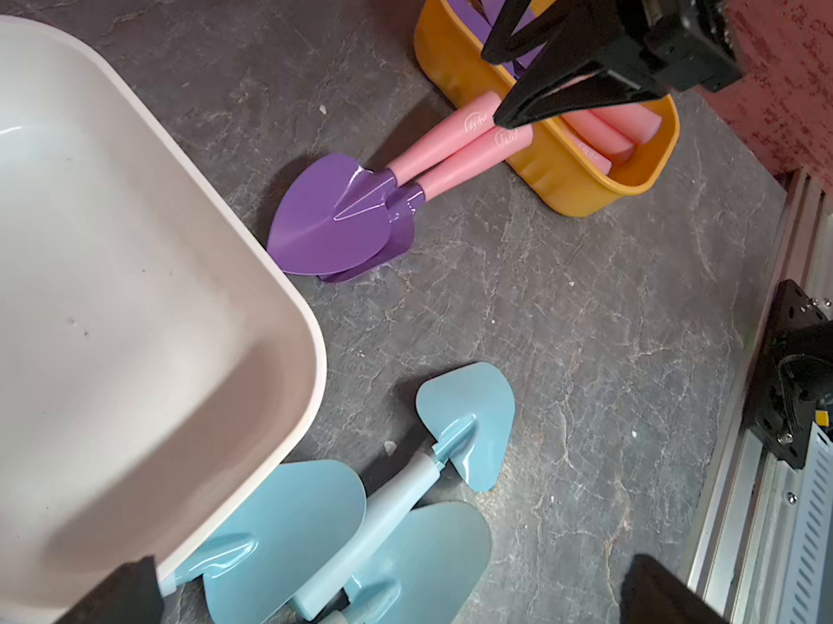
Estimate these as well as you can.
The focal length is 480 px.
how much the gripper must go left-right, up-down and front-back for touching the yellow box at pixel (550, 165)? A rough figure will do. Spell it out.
five inches right, zero inches up and thirteen inches forward

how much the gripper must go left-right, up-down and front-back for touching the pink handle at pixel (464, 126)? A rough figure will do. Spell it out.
two inches right, two inches up and twelve inches forward

